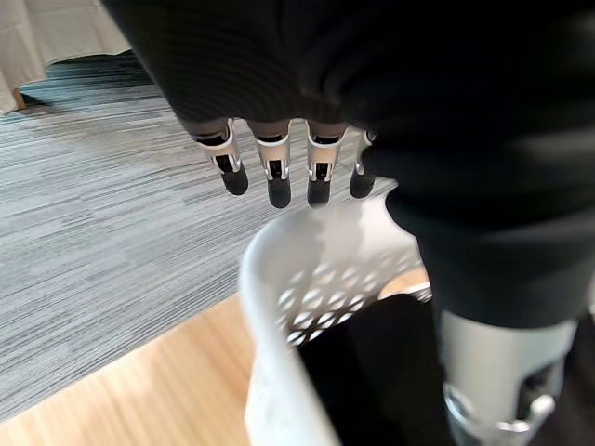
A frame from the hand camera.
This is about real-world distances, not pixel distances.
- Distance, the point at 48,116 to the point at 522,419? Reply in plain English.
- The distance of the point at 48,116 from the point at 522,419 is about 119.0 centimeters.
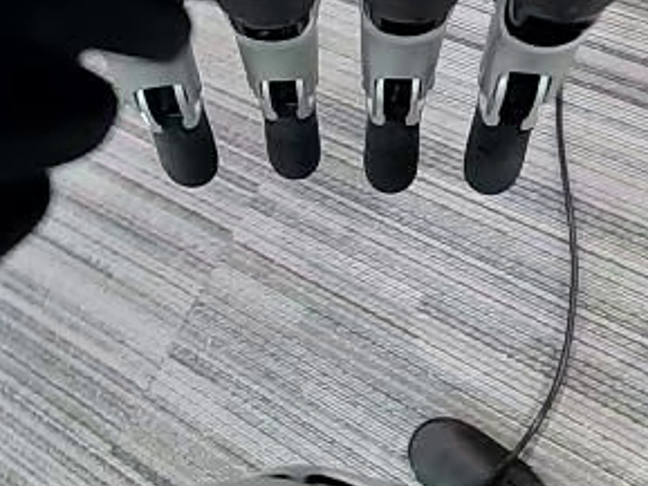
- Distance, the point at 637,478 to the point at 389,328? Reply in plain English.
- The distance of the point at 637,478 from the point at 389,328 is about 22.6 centimeters.
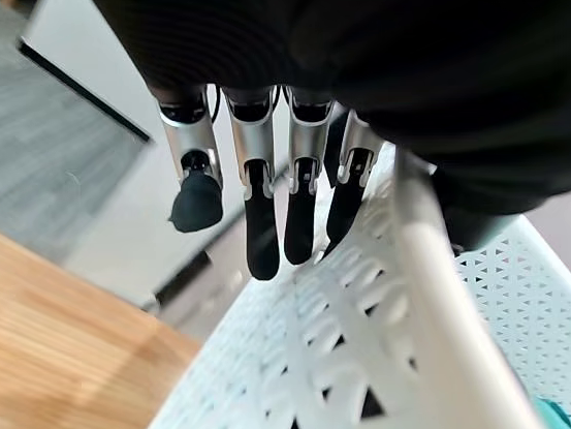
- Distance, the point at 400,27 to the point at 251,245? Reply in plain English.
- The distance of the point at 400,27 from the point at 251,245 is about 11.2 centimeters.
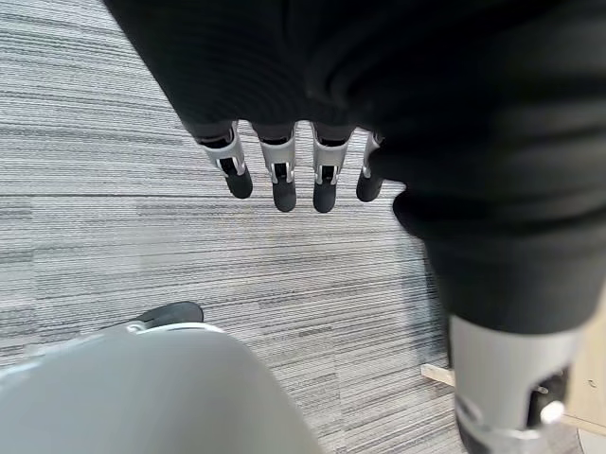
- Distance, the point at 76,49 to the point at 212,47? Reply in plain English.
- The distance of the point at 76,49 from the point at 212,47 is about 68.0 centimeters.
